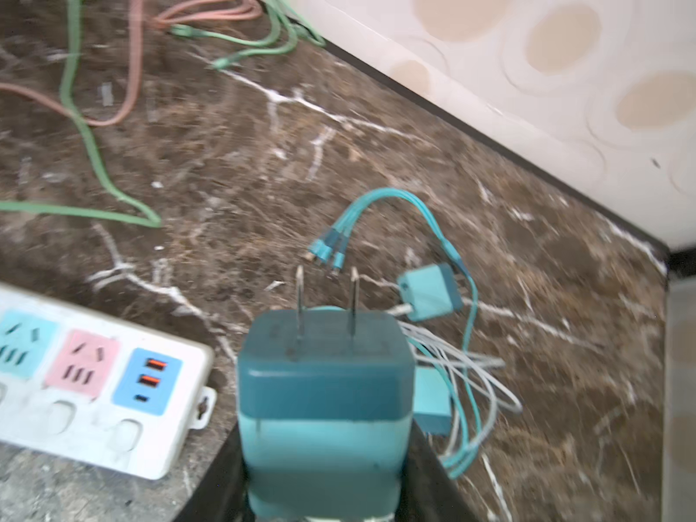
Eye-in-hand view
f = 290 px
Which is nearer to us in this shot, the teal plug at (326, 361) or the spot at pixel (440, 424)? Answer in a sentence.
In this photo, of the teal plug at (326, 361) and the spot at pixel (440, 424), the one closer to the camera is the teal plug at (326, 361).
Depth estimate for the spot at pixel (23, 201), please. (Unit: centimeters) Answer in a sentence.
Relative to the camera, the spot at pixel (23, 201) sits at a depth of 21.6 centimeters.
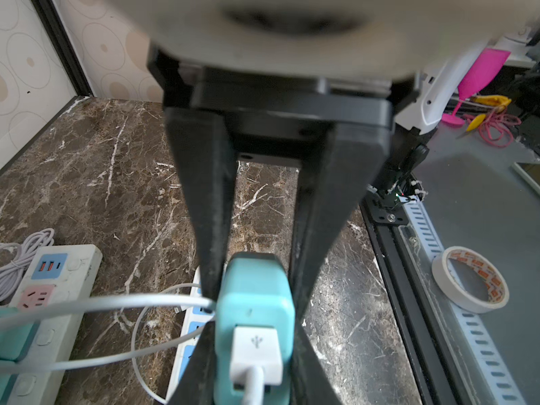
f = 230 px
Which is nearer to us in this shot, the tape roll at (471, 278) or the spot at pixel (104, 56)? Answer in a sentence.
In this photo, of the tape roll at (471, 278) and the spot at pixel (104, 56), the one closer to the camera is the tape roll at (471, 278).
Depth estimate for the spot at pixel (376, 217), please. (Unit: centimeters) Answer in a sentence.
Relative to the camera, the spot at pixel (376, 217) sits at a depth of 44.3 centimeters.
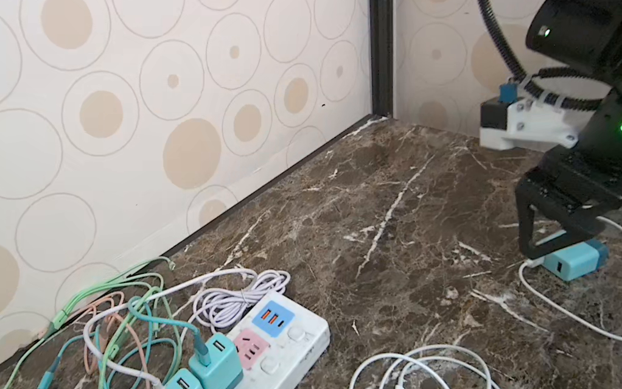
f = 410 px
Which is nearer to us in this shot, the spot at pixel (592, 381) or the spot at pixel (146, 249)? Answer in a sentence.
In this photo, of the spot at pixel (592, 381) and the spot at pixel (146, 249), the one closer to the camera is the spot at pixel (592, 381).
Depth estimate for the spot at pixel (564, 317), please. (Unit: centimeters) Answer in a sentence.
Relative to the camera, the spot at pixel (564, 317) sits at a depth of 45.6 centimeters.
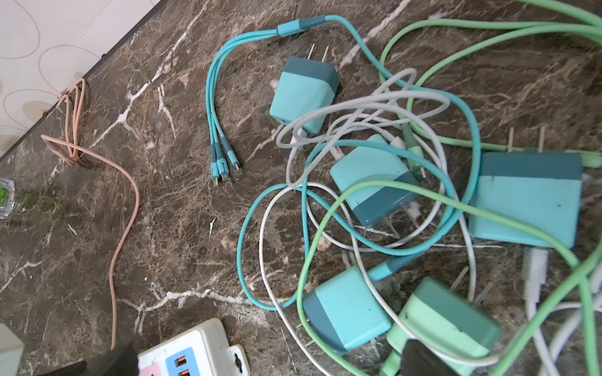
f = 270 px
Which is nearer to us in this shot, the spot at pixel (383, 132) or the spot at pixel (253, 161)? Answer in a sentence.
In this photo, of the spot at pixel (383, 132) and the spot at pixel (253, 161), the one closer to the camera is the spot at pixel (383, 132).
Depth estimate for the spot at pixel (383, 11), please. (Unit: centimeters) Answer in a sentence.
Relative to the camera, the spot at pixel (383, 11) sits at a depth of 22.3 centimeters.
